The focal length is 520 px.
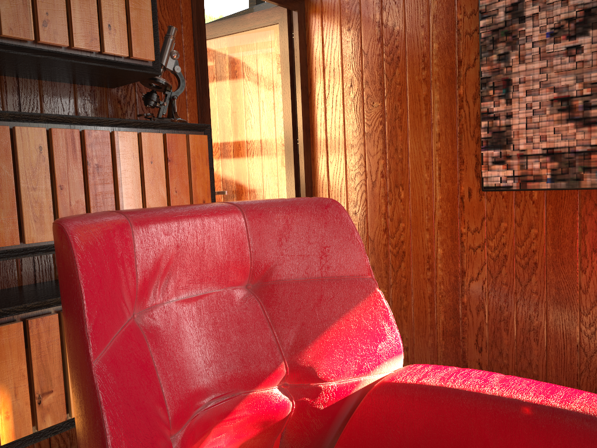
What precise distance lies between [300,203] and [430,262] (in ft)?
5.03

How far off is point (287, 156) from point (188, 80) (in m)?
0.78

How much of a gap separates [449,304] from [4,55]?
193 cm

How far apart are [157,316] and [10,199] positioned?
0.77m

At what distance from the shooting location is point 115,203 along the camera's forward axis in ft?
5.26

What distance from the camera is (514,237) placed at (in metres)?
2.13

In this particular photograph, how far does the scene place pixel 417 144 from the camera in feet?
7.78

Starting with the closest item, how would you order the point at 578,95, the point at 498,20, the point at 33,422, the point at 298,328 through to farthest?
the point at 298,328
the point at 33,422
the point at 578,95
the point at 498,20

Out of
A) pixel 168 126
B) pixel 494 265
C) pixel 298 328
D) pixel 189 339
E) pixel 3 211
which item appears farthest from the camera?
pixel 494 265

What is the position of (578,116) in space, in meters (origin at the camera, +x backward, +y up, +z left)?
(-1.89, 0.39, -1.02)

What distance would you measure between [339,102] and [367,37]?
0.34 m

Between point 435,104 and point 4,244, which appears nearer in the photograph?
point 4,244

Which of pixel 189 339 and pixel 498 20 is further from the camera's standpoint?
pixel 498 20

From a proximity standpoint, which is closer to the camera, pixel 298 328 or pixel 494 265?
pixel 298 328

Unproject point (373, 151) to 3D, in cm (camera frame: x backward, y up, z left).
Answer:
(-252, 35, -37)

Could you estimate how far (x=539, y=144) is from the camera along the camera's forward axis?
197 cm

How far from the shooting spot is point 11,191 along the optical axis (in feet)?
4.42

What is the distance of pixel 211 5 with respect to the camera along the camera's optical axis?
25.0 metres

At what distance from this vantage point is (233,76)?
294 cm

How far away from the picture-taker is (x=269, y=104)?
2831mm

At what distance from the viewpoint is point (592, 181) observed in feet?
6.13

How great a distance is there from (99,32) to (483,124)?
1466mm

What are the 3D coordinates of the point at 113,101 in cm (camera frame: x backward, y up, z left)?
(-190, 45, 68)
